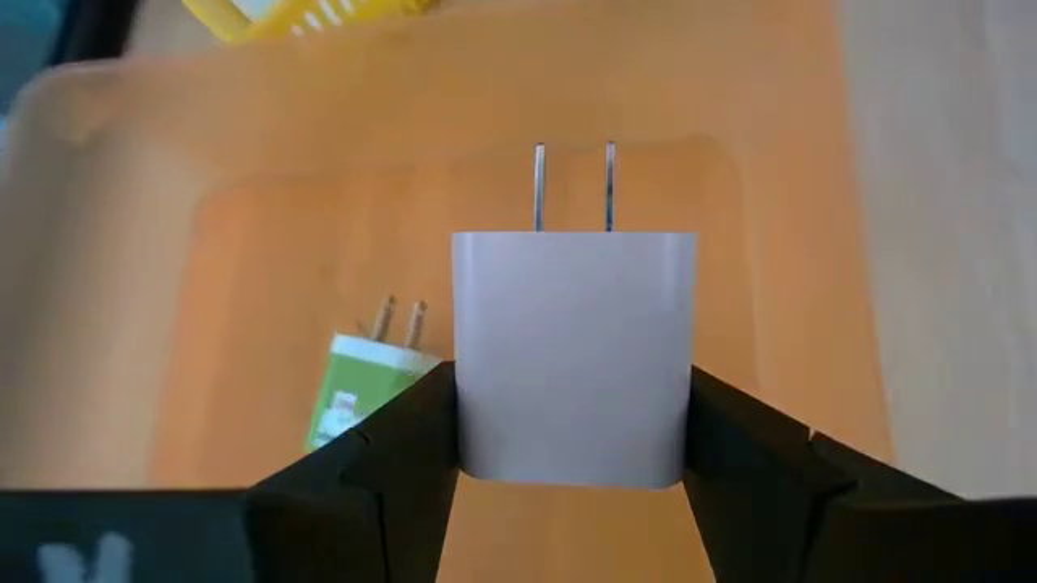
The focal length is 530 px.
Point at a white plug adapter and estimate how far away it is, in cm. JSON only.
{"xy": [571, 347], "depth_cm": 8.4}
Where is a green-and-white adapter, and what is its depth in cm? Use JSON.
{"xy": [360, 389], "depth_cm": 15.9}
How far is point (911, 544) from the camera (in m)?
0.046
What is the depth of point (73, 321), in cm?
18.4
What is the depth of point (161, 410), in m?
0.208
